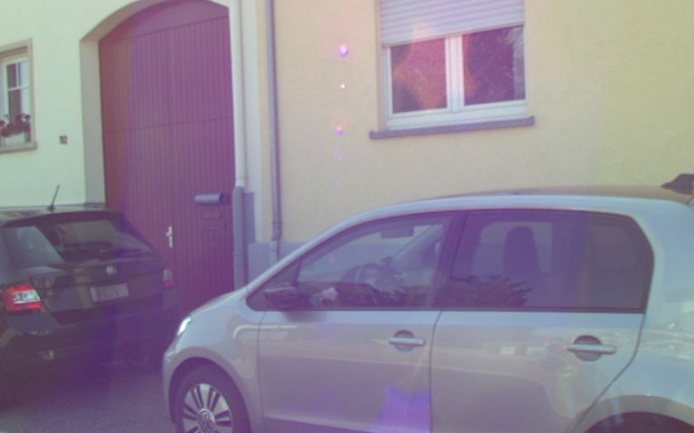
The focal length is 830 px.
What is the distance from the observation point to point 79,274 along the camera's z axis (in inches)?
241

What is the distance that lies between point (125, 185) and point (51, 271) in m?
4.46

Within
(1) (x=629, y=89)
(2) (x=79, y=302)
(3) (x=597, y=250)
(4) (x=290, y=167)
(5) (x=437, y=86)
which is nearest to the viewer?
(3) (x=597, y=250)

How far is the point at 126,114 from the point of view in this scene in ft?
33.5

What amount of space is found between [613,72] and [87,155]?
6.54 meters

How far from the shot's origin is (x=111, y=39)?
10284 mm

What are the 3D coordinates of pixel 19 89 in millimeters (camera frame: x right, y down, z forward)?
(-4553, -1721, 11370)

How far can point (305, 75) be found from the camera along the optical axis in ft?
26.8

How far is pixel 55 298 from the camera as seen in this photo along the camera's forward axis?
5866 mm

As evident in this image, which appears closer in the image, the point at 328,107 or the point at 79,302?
the point at 79,302

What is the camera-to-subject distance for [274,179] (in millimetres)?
8206

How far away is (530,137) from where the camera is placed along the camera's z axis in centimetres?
688

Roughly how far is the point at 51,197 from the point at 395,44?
540 cm

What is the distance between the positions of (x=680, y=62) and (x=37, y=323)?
5.05 m

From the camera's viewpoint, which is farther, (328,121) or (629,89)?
(328,121)

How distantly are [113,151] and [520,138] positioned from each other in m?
5.59

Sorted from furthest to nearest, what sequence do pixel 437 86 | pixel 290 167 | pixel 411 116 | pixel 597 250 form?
pixel 437 86, pixel 290 167, pixel 411 116, pixel 597 250

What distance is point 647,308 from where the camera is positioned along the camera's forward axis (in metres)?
3.19

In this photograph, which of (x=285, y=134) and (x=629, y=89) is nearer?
(x=629, y=89)

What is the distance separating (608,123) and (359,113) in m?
2.34

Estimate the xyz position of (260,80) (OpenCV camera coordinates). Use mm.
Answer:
(-902, -1359, 8521)

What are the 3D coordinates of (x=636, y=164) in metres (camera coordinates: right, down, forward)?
(2.22, -0.39, 6.43)

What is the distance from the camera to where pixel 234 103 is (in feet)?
29.9
